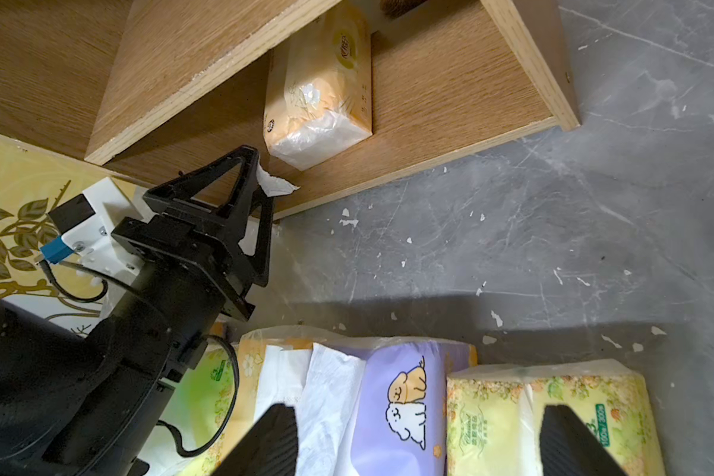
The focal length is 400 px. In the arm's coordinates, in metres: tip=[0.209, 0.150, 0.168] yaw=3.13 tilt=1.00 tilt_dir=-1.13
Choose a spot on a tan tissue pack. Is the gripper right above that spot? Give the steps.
Tan tissue pack: pixel (318, 99)
Spot straight below the gripper: (557, 403)
Error right in the picture ≈ -0.155 m
Error up in the picture ≈ 0.200 m
Picture right, in the arm's axes = (cos(yaw), sin(yaw)) = (cos(3.13), sin(3.13)) = (-1.000, 0.012)
Picture up, in the arm's axes = (-sin(yaw), cos(yaw)) = (-0.012, -1.000)
Move = error right × picture right + error up × picture up = -0.155 × (-1.000, 0.012) + 0.200 × (-0.012, -1.000) = (0.153, -0.202) m
Goal = tip + move = (0.209, 0.150) + (0.153, -0.202) = (0.362, -0.052) m
Length of the move = √(0.153² + (-0.202)²) = 0.253 m
Lined up (within 0.02 m)? 0.253 ≥ 0.02, so no
